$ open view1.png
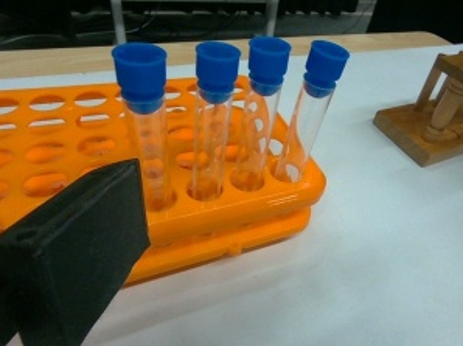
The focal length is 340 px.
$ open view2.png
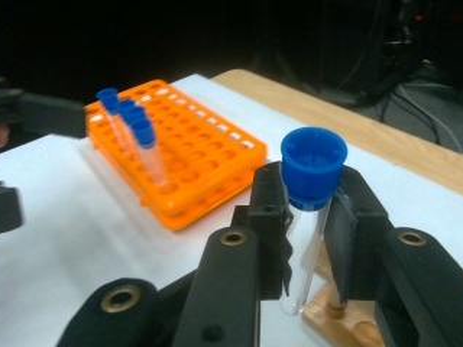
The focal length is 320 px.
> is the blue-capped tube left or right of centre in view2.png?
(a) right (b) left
b
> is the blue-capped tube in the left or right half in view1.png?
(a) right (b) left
a
